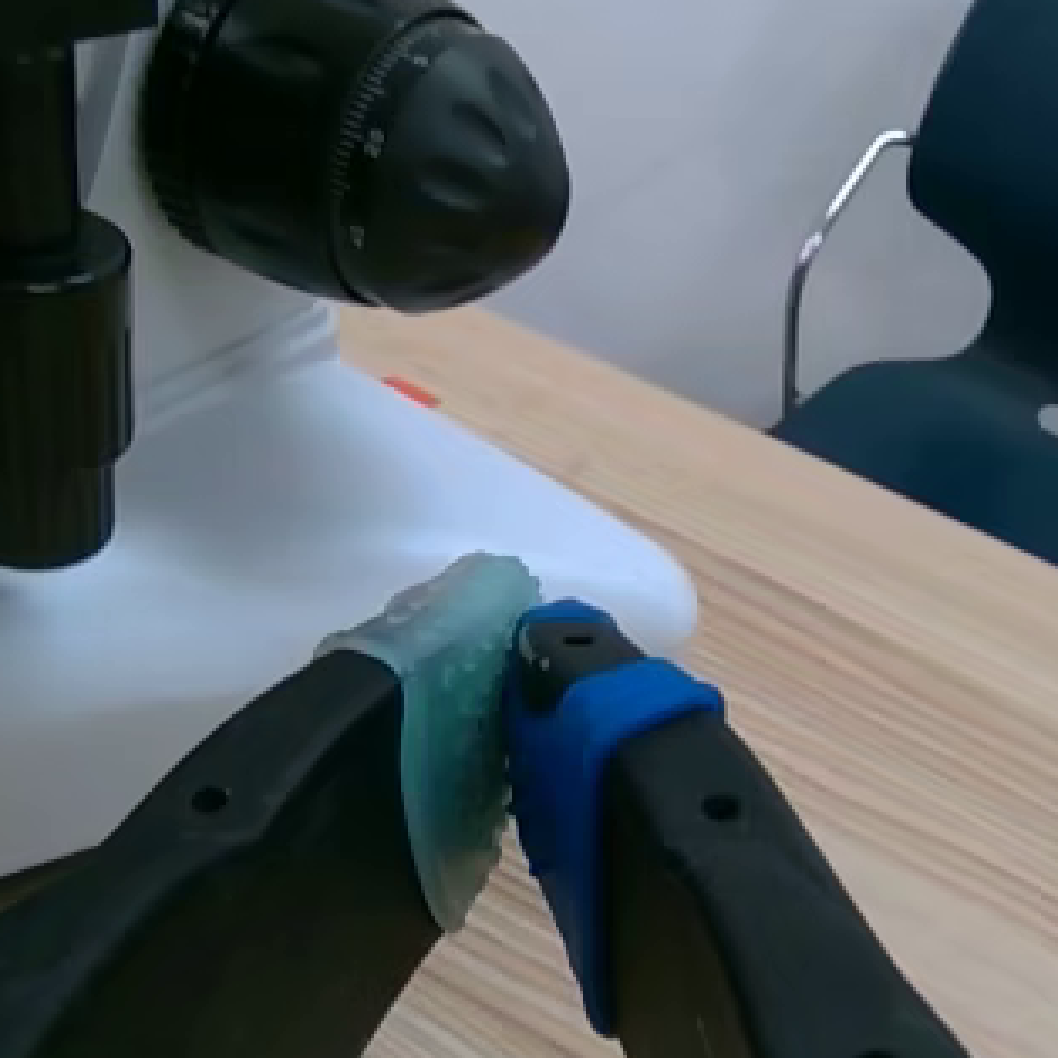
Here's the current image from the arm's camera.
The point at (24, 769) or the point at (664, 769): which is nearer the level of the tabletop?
point at (24, 769)
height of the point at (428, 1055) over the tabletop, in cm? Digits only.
0.0
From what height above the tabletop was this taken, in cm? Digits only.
20.6
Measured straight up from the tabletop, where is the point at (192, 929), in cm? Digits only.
14.6
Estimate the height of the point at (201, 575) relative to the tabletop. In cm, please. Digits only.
5.5
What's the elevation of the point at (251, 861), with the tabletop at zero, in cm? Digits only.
14.4
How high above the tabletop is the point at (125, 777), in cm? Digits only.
3.1
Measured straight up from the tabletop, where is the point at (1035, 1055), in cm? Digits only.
0.0
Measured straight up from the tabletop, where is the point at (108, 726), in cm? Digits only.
4.3
